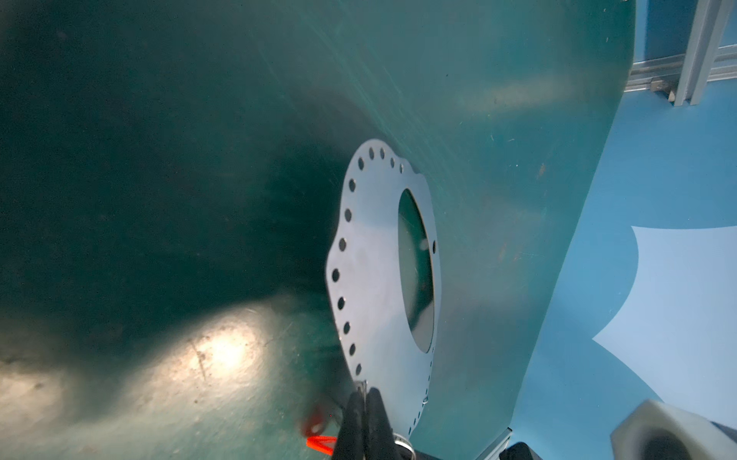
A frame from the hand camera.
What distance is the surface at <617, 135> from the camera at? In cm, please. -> About 47.6 centimeters.
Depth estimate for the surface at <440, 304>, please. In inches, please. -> The surface at <440, 304> sits about 8.3 inches away.
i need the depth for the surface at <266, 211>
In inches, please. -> It's roughly 4.0 inches from the lens.
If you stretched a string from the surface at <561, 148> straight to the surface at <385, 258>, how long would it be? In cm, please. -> Around 31.7 centimeters.
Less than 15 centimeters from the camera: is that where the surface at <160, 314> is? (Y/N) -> Y
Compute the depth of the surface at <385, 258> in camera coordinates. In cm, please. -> Around 13.8 centimeters.
